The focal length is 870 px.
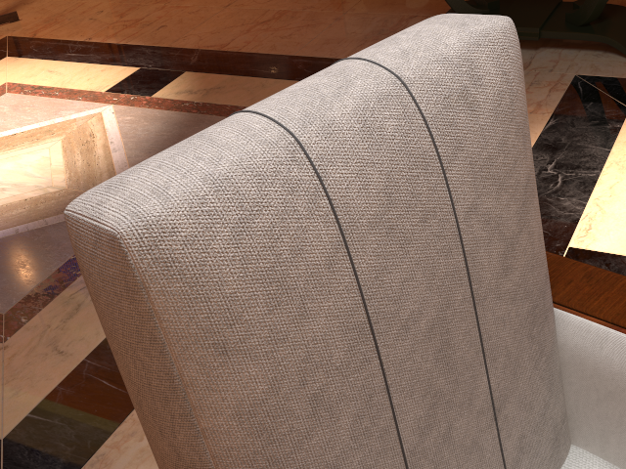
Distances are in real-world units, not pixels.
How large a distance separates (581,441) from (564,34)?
223cm

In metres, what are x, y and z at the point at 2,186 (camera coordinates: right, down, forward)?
(-1.05, -0.16, 2.92)

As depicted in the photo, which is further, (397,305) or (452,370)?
(452,370)

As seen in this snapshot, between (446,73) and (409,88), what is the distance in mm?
54

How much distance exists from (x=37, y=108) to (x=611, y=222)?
227cm

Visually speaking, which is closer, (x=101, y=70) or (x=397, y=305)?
(x=397, y=305)

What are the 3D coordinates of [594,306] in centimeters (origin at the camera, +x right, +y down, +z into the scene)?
(36, 9, 111)

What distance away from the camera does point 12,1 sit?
190 inches

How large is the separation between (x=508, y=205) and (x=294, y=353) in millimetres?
323

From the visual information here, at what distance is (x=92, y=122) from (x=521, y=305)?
2531 mm

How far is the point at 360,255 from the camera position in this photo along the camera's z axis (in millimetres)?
828

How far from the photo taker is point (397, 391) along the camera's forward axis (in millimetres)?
895

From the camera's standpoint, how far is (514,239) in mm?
990

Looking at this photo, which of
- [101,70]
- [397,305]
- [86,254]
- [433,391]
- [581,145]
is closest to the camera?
[86,254]

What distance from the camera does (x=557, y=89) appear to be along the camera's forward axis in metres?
2.94

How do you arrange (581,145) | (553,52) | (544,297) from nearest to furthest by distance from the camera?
(544,297) → (581,145) → (553,52)

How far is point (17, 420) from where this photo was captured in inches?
76.6

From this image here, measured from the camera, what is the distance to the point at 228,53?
3.67 metres

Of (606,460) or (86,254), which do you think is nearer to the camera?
(86,254)

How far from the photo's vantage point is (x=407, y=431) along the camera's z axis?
3.01ft

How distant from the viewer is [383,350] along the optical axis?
87cm

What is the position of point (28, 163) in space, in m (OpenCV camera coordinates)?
(-1.00, -0.25, 3.04)

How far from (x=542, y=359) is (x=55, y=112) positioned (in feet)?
8.91
